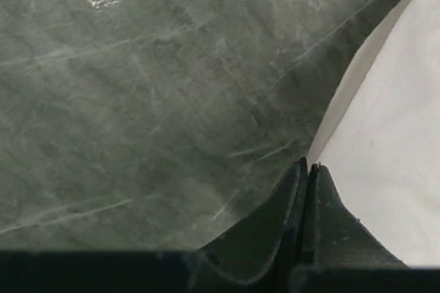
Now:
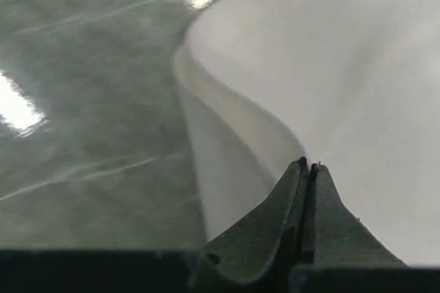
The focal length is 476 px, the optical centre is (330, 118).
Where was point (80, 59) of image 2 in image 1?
[62, 96]
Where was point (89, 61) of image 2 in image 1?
[71, 98]
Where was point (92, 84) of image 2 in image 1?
[72, 122]
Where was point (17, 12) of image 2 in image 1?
out of view
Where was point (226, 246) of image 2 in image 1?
on the gripper
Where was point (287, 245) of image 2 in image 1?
on the gripper
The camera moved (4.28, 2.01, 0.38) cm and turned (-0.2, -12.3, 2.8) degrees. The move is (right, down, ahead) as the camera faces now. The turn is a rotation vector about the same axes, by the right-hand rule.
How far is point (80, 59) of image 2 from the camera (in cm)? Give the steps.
Match in image 1: (62, 96)
Lens distortion: small
Without the rotation = (62, 96) rotated by (0.2, 12.3, -2.8) degrees = (183, 106)
Disparity in x = 183 − 80 = 103 px
Pixels from centre = 183 − 330 = -147 px
Depth = (focal length × move right − pixels from centre × move ahead) / disparity = (476 × 4.28 − (-147) × 0.38) / 103 = (2037.28 − (-55.86)) / 103 = 2093.14 / 103 = 20.3 cm
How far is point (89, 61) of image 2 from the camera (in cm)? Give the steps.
Match in image 1: (71, 98)
Lens distortion: small
Without the rotation = (71, 98) rotated by (0.2, 12.3, -2.8) degrees = (191, 107)
Disparity in x = 191 − 89 = 102 px
Pixels from centre = 191 − 330 = -139 px
Depth = (focal length × move right − pixels from centre × move ahead) / disparity = (476 × 4.28 − (-139) × 0.38) / 102 = (2037.28 − (-52.82)) / 102 = 2090.1 / 102 = 20.5 cm
